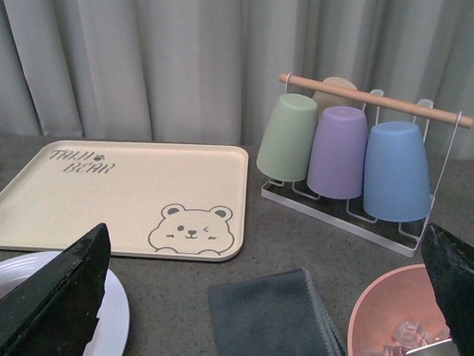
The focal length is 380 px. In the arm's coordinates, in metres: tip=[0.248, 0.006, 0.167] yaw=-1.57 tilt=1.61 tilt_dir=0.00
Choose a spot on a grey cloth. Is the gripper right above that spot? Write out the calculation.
Grey cloth: pixel (270, 319)
Spot straight below the gripper: below the image
Offset right in the image ≈ 0.030 m
Offset up in the image ≈ 0.192 m
Image right, in the arm's axes = (cos(yaw), sin(yaw)) = (cos(-1.57), sin(-1.57)) = (0.001, -1.000)
Image up, in the arm's axes = (-sin(yaw), cos(yaw)) = (1.000, 0.001)
Move = offset right × image right + offset up × image up = 0.030 × (0.001, -1.000) + 0.192 × (1.000, 0.001) = (0.192, -0.030) m
Target = tip + move = (0.248, 0.006) + (0.192, -0.030) = (0.440, -0.024) m
Distance to move = √(0.192² + (-0.030)²) = 0.194 m
Lined up (within 0.02 m)? 0.194 ≥ 0.02, so no
